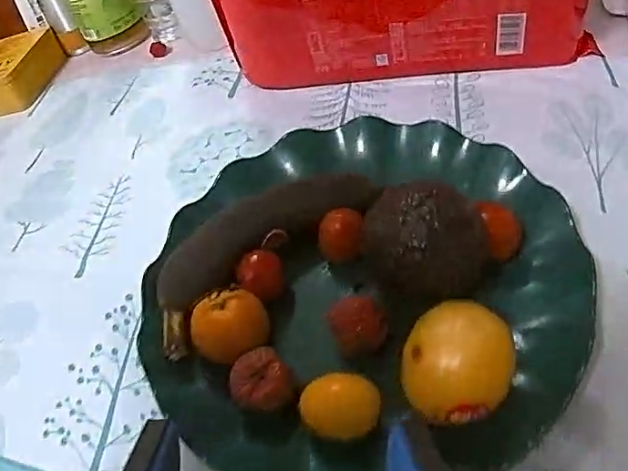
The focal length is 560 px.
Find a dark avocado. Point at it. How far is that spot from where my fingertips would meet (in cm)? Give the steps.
Where the fingertips would meet: at (287, 441), depth ≈ 12.9 cm
Dark avocado: at (425, 242), depth ≈ 24.5 cm
Ahead = object depth − fingertip depth = 24.5 − 12.9 = 11.6 cm
Right of the fingertips ≈ 6.3 cm
Down from the fingertips ≈ -5.7 cm
Total distance = √(ahead² + right² + down²) = √(11.6² + 6.3² + (-5.7)²) = 14.4 cm
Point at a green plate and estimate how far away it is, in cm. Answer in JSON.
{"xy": [541, 291], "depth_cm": 26.1}
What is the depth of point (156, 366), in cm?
27.7
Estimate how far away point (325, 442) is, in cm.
25.3
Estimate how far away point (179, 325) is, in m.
0.284
